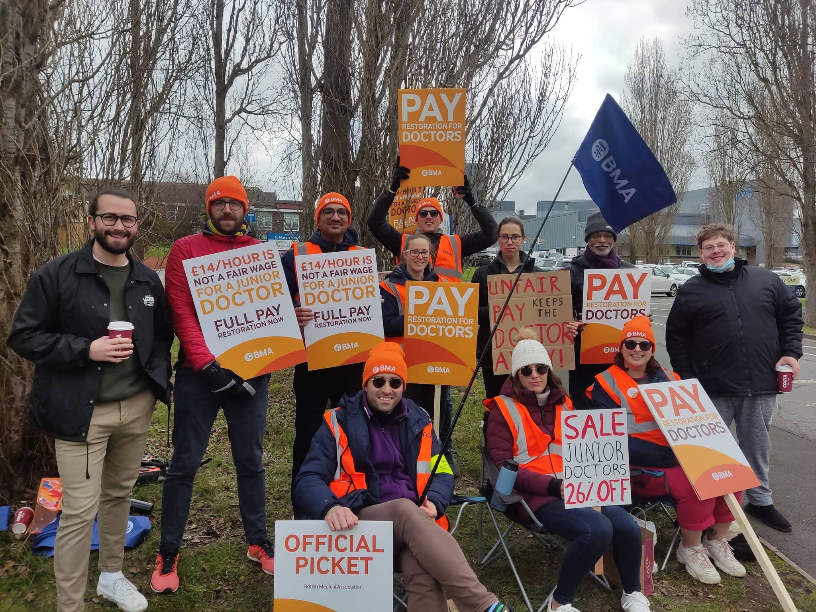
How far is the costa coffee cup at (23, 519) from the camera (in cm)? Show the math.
Endpoints: (26, 506), (17, 535)
Physical size ≈ 19.3 cm
Apparent size = sqrt((26 - 17)^2 + (535 - 506)^2) = 30 px
Focal length ≈ 540 px
Distance = focal length * physical size / apparent size = 540 * 19.3 / 30 = 347.4 cm
